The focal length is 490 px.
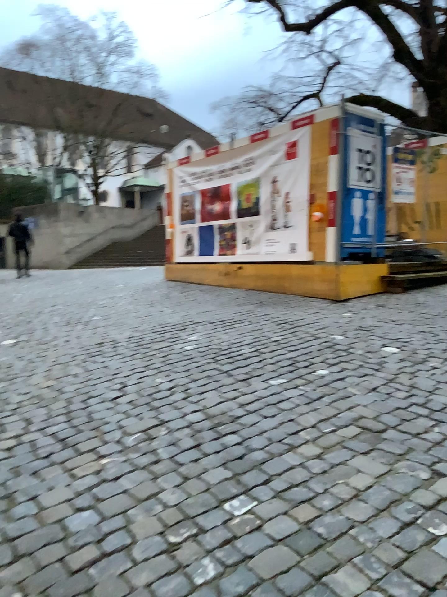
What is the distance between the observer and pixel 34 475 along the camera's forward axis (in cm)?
252

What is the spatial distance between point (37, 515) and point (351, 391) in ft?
7.16

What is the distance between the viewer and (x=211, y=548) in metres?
1.92

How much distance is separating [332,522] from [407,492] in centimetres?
44

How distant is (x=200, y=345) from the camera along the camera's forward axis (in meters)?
4.84

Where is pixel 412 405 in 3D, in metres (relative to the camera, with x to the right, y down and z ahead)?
(1.23, 0.74, 3.20)

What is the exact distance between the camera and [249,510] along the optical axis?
215cm

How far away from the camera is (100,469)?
2.55m

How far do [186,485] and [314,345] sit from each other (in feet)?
8.55

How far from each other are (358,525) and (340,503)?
6.3 inches

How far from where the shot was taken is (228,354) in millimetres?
4500

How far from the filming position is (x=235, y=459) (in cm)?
259

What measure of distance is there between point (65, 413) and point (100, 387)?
0.48 m

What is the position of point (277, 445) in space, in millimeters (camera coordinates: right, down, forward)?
(302, 849, 2736)

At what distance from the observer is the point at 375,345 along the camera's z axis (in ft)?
15.1

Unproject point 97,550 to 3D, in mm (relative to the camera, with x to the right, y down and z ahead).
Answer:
(-487, 1008, 1929)

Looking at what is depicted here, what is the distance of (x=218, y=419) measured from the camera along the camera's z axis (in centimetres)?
309
